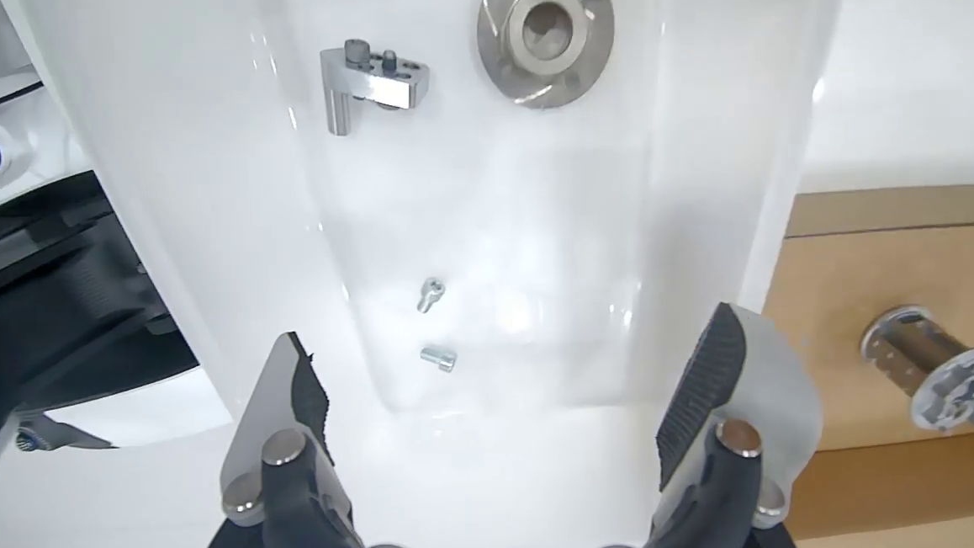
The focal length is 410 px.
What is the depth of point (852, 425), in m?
0.286
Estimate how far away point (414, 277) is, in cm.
24.0
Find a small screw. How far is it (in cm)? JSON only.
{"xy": [433, 287], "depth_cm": 24.3}
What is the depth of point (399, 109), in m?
0.192
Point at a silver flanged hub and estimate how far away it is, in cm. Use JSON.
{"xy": [545, 24], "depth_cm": 16.4}
